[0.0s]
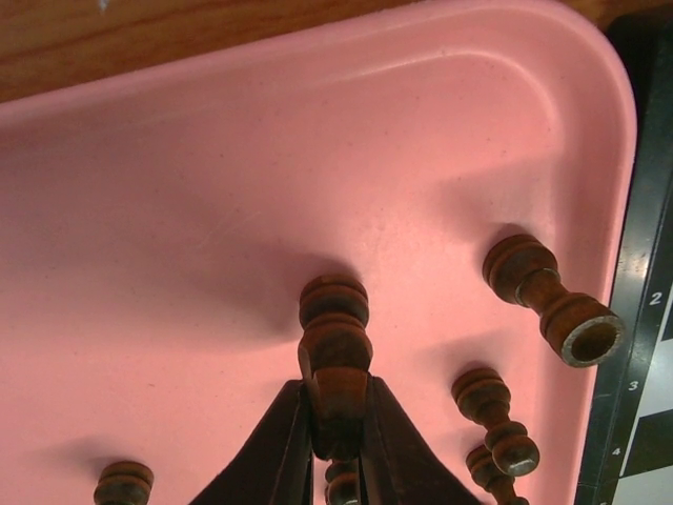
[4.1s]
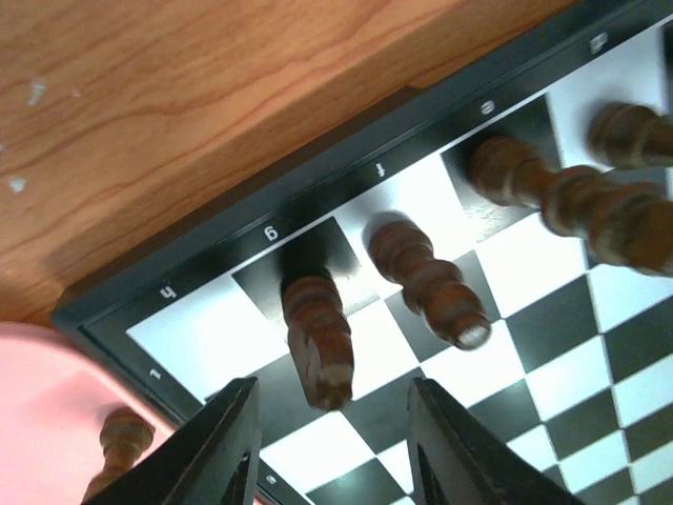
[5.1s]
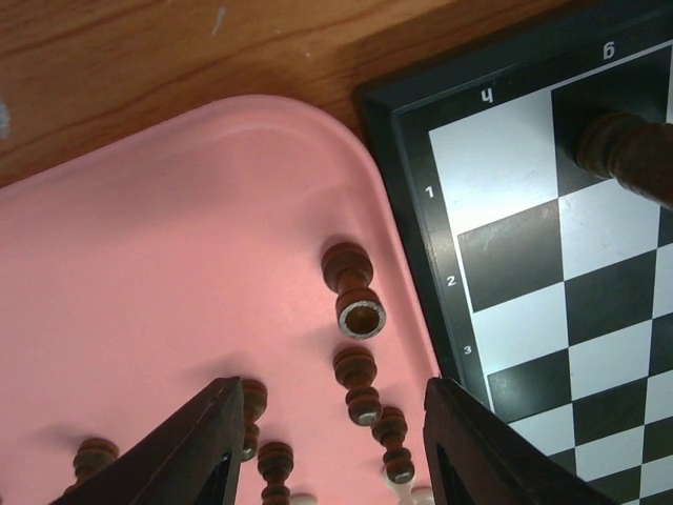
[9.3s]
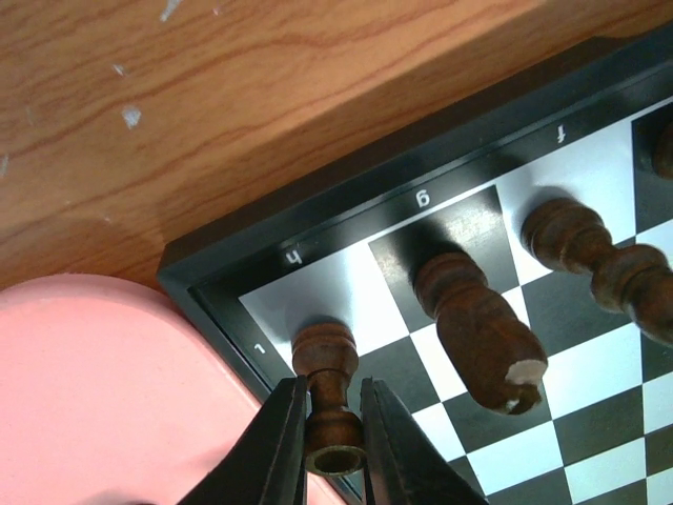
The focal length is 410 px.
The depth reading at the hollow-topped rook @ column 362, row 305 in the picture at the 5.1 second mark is 10.9 centimeters.
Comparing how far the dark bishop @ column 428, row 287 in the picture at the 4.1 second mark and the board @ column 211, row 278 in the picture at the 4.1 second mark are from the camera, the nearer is the dark bishop.
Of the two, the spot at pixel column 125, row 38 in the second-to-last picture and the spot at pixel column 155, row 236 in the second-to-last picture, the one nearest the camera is the spot at pixel column 125, row 38 in the second-to-last picture.
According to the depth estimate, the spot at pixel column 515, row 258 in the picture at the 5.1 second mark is 12.8 centimeters from the camera.
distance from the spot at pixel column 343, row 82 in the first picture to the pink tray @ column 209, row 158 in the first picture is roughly 3.0 centimeters
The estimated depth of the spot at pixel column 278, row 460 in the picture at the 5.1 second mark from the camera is 17.0 centimeters.
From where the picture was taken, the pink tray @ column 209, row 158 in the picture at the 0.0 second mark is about 8.2 centimeters away.
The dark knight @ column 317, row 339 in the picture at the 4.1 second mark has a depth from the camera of 9.0 centimeters.
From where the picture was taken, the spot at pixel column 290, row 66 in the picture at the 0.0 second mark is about 7.1 centimeters away.
